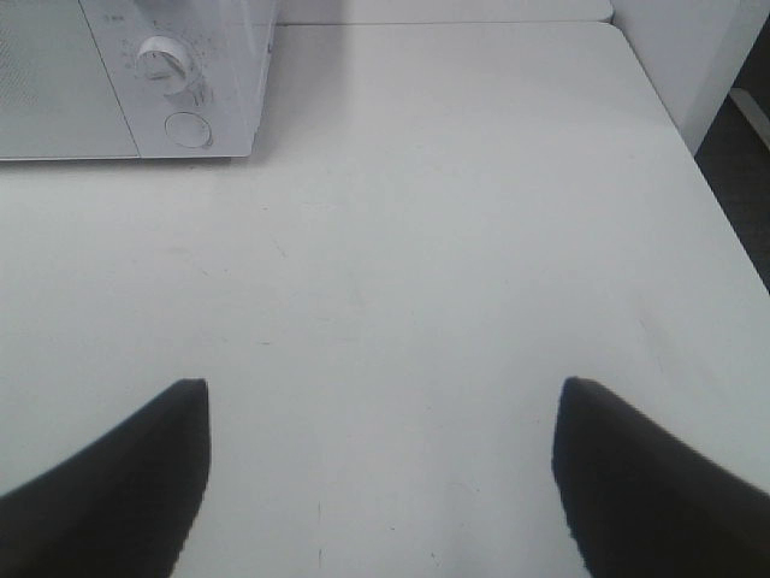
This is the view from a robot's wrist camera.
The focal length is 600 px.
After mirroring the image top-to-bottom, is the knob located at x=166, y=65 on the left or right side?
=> left
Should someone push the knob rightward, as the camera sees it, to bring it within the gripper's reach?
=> yes
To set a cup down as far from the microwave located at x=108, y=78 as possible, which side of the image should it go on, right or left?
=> right
